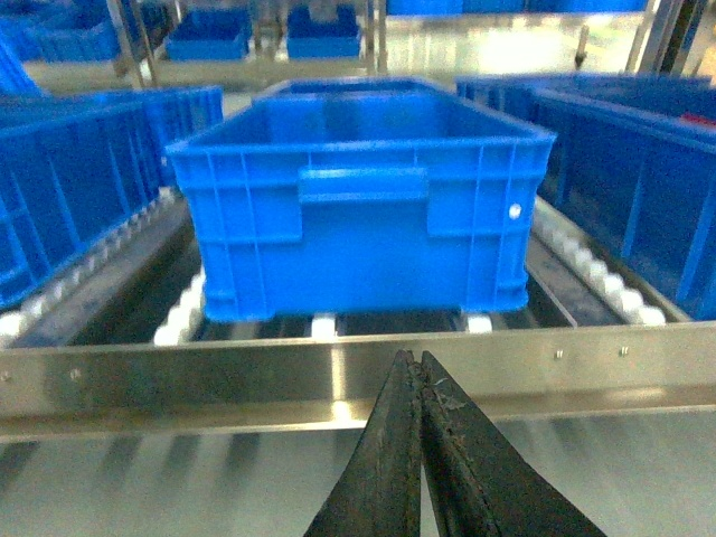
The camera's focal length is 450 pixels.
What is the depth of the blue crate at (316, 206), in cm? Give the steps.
True size ~ 29.2 cm
Edges: (191, 211), (533, 198)
Size in the image = sqrt((533 - 191)**2 + (211 - 198)**2) = 342 px
Distance from the camera = focal length * true size / size in the image = 450 * 29.2 / 342 = 38.4 cm
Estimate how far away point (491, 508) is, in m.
0.06
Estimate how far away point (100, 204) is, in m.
0.64
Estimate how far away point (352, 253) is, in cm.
39.7
